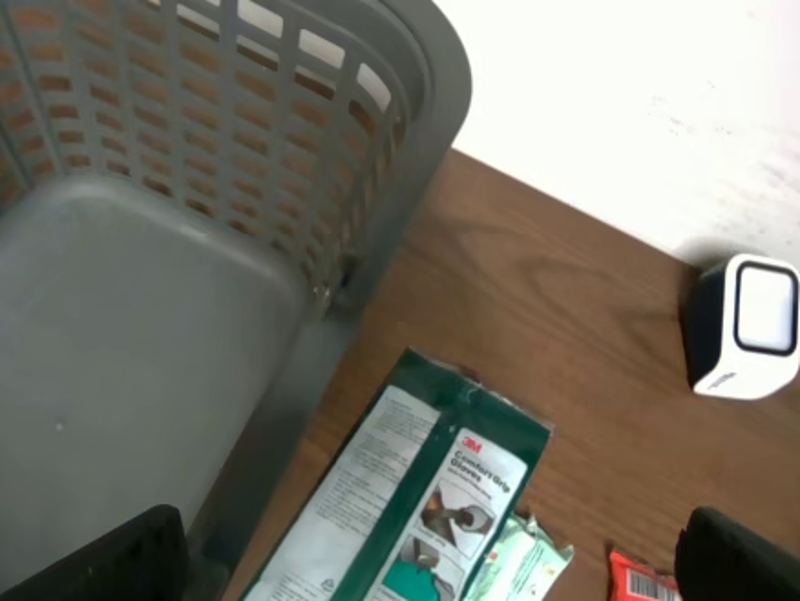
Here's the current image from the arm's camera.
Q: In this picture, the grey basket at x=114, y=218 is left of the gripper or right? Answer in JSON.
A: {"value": "left"}
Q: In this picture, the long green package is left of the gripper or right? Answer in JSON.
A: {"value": "left"}
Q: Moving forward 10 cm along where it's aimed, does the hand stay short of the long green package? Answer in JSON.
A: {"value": true}
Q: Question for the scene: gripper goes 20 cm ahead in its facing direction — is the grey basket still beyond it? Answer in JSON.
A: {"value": true}
